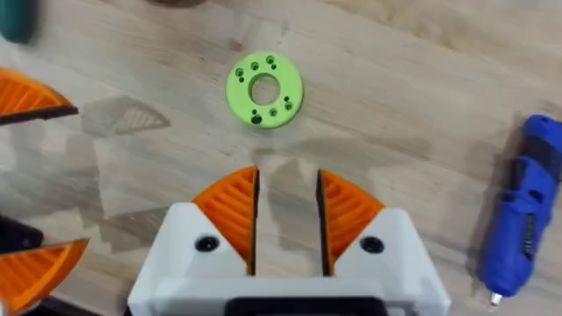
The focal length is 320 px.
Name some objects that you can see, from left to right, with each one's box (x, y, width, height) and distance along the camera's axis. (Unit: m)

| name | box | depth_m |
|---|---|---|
| lime green plastic ring | [226, 52, 78, 77] | 0.377 |
| blue electric screwdriver | [480, 115, 82, 195] | 0.356 |

